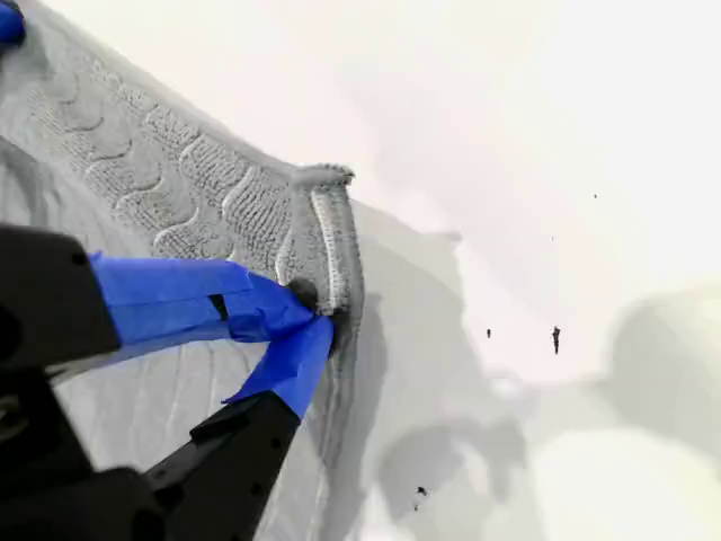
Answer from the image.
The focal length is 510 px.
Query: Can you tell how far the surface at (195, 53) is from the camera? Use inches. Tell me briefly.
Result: From the lens, the surface at (195, 53) is about 7.7 in away.
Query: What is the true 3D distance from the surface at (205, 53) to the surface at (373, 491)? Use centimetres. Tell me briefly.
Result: Going straight from the surface at (205, 53) to the surface at (373, 491) covers 19.0 cm.
